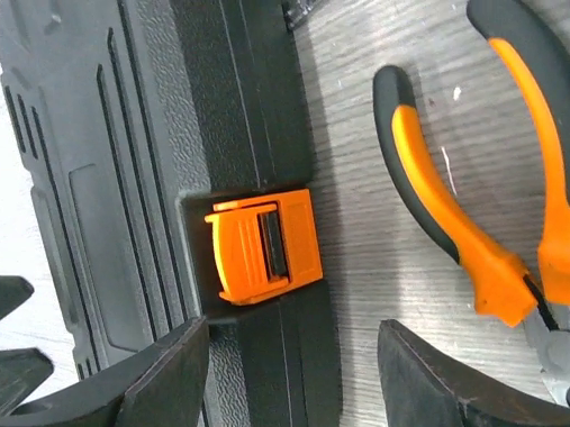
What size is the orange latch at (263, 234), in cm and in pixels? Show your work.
Actual size ≈ 3.6 cm
Edge pixels: (256, 197), (275, 296)
Size in the image = √((275 - 256)² + (296 - 197)²) = 101 px
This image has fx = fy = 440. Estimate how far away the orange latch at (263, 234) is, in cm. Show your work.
Depth = focal length × actual size / size in the image = 440 × 3.6 / 101 = 15.7 cm
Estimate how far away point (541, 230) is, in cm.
13.8
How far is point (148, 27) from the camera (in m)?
0.135
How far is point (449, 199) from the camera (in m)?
0.143
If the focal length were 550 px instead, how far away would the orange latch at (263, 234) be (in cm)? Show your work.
Depth = focal length × actual size / size in the image = 550 × 3.6 / 101 = 19.6 cm
